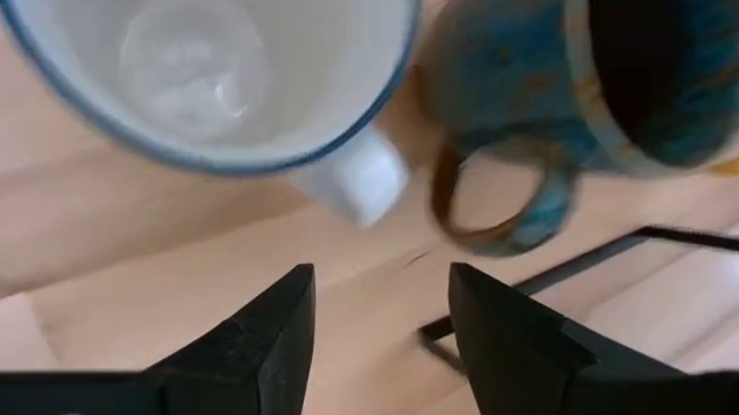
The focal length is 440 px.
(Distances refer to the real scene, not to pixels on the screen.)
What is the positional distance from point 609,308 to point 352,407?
202mm

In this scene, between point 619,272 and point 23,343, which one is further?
point 619,272

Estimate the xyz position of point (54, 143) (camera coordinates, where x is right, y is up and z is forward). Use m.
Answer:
(-0.116, 0.023, 0.153)

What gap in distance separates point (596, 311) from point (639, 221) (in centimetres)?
7.2

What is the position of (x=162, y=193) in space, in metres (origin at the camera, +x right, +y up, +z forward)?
(-0.084, 0.006, 0.172)

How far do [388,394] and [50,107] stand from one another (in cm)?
20.6

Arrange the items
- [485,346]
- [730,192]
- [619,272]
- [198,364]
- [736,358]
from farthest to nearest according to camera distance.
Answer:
[736,358], [730,192], [619,272], [485,346], [198,364]

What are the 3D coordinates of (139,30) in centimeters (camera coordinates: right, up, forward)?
(-8.9, 6.9, 16.2)

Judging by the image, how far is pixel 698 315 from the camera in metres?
0.367

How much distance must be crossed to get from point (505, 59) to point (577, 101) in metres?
0.029

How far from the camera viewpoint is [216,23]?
17.5 cm

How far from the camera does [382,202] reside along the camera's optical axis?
0.116m

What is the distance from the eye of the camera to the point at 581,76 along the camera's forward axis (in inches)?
4.86

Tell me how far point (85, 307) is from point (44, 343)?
19mm

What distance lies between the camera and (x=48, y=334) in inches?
6.27

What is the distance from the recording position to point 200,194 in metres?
0.179

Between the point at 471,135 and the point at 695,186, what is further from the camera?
the point at 695,186

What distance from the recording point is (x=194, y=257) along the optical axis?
0.182 metres

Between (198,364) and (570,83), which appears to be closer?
(198,364)

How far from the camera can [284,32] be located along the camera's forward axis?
0.173 meters

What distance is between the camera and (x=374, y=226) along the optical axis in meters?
0.221

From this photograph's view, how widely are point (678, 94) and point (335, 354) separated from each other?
0.189 m

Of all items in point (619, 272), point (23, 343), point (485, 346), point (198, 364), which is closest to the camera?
point (198, 364)
